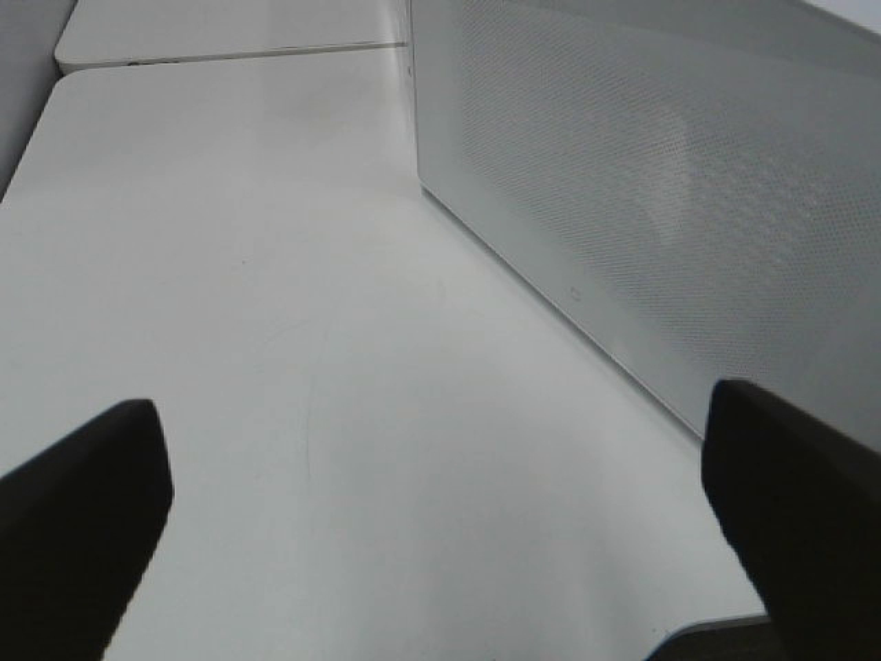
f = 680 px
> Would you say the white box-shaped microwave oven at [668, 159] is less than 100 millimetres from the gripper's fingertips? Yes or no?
No.
